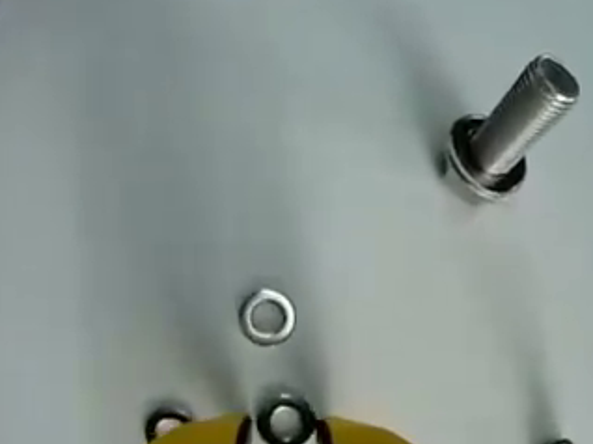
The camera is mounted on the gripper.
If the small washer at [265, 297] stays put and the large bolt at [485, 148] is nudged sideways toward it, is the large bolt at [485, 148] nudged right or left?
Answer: Left
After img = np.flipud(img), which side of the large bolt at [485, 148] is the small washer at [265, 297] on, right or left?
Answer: Left
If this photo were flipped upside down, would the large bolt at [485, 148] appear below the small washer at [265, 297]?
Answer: Yes
